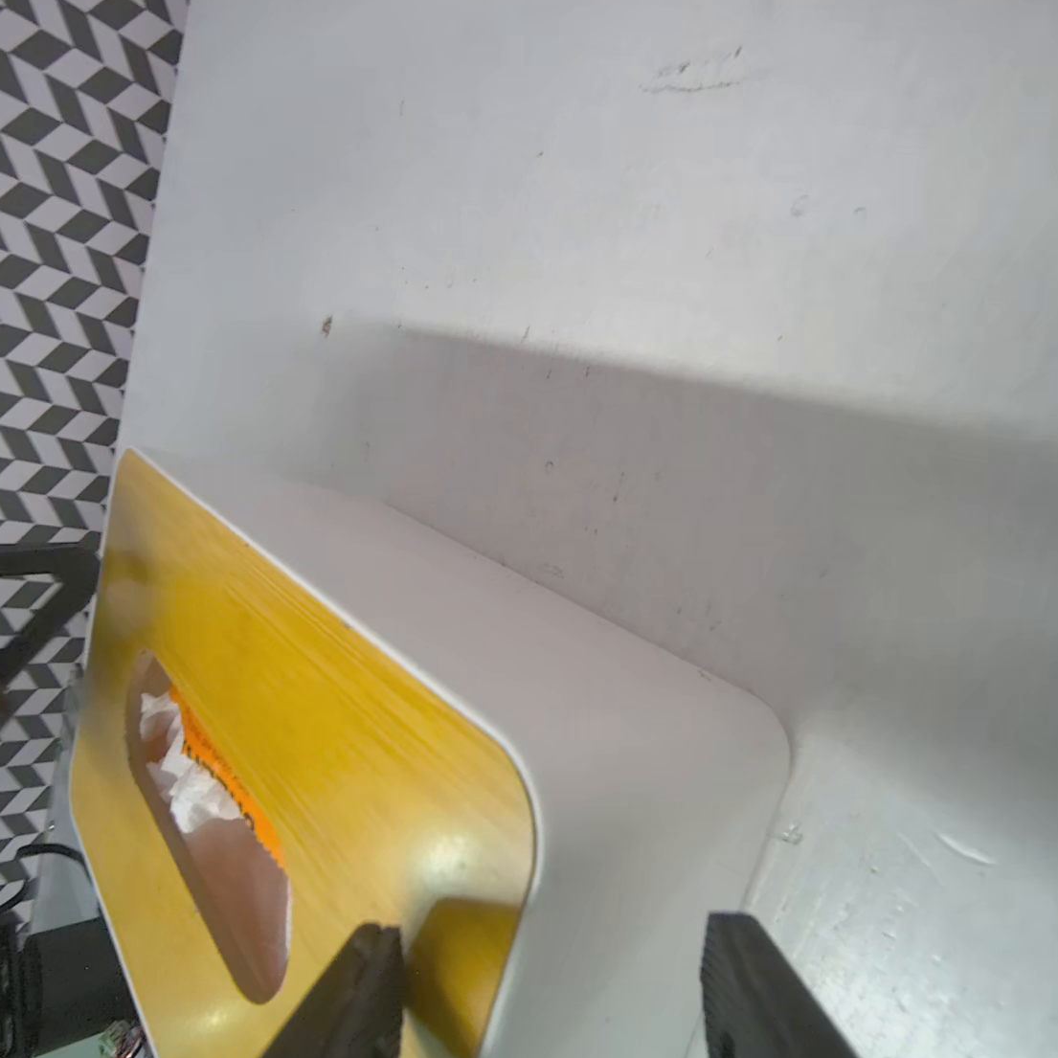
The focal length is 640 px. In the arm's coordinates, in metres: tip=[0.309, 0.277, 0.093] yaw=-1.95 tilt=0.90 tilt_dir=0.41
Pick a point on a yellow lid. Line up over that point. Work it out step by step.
Yellow lid: at (343, 750)
Spot straight below the gripper: (512, 938)
Gap right in the picture ≈ -0.033 m
Gap up in the picture ≈ 0.023 m
Picture right, in the arm's axes = (cos(yaw), sin(yaw)) = (cos(-1.95), sin(-1.95)) = (-0.370, -0.929)
Picture up, in the arm's axes = (-sin(yaw), cos(yaw)) = (0.929, -0.370)
Move = gap right × picture right + gap up × picture up = -0.033 × (-0.370, -0.929) + 0.023 × (0.929, -0.370) = (0.034, 0.022) m
Goal = tip + move = (0.309, 0.277) + (0.034, 0.022) = (0.343, 0.299) m
Length of the move = √(0.034² + 0.022²) = 0.040 m
Lined up before the move (within 0.02 m)? 0.040 ≥ 0.02, so no
